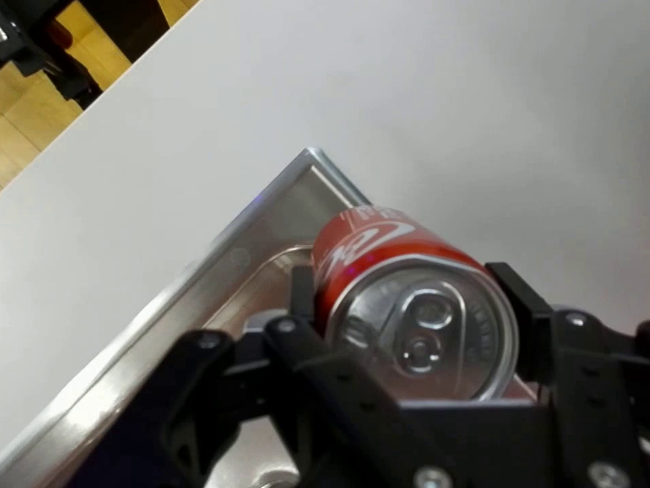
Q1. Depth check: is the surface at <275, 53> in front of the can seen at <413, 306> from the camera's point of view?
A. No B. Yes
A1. A. No

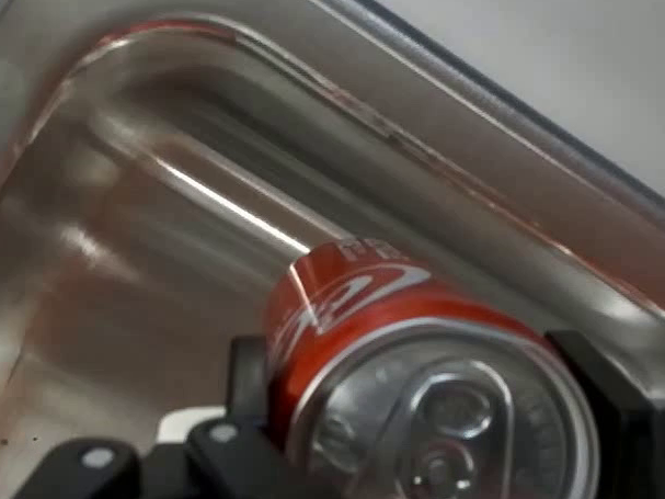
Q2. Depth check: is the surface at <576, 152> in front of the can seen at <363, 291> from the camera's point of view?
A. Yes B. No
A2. B. No

